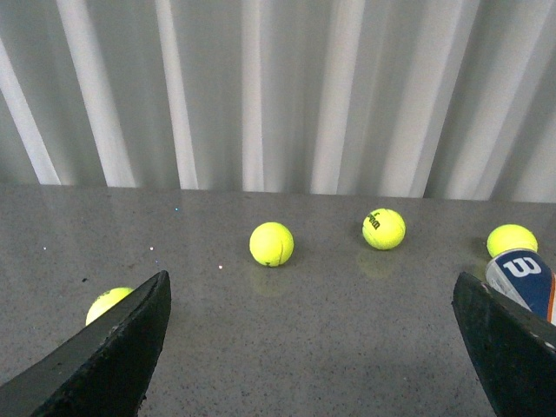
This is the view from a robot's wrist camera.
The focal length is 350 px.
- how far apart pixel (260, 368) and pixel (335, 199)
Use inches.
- Roughly 17 in in a straight line.
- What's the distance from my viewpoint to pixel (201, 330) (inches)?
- The camera is 17 in from pixel (201, 330).
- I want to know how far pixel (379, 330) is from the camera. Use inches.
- Roughly 17 in from the viewpoint.
